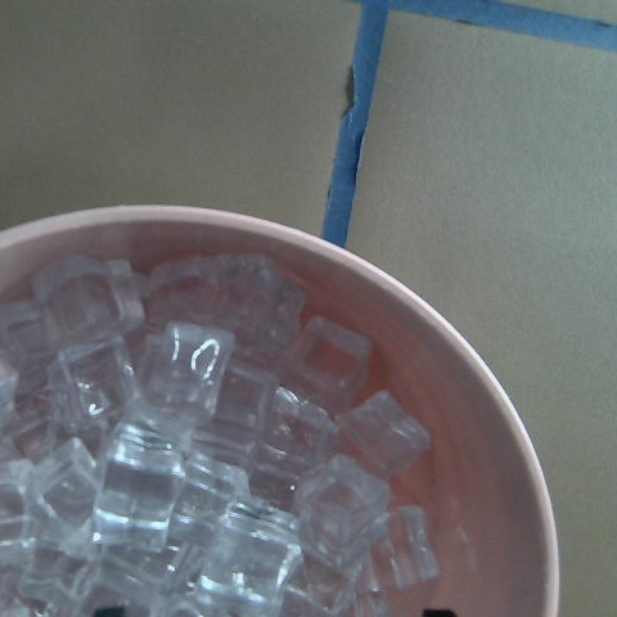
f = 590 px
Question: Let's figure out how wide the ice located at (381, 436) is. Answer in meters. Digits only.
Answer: 0.025

